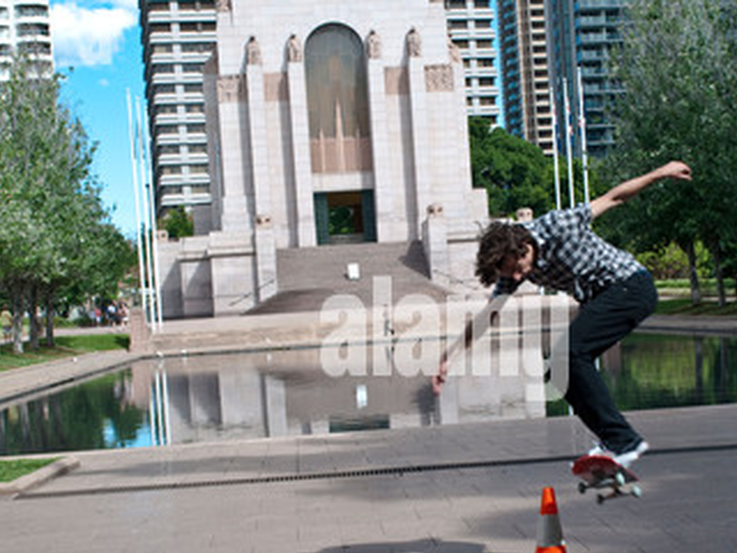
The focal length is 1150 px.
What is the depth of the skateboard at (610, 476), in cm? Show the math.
Edges: (574, 476), (637, 477)
Actual span ≈ 32.8 cm
Span in the image = √((637 - 574)² + (477 - 476)²) = 63 px
Distance from the camera = focal length × actual span / span in the image = 1150 × 32.8 / 63 = 598.7 cm
